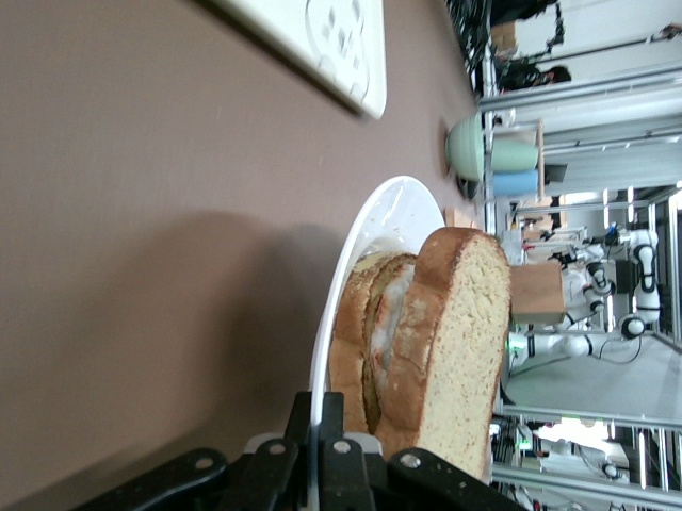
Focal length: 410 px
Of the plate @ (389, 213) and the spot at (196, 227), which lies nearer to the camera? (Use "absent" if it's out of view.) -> spot at (196, 227)
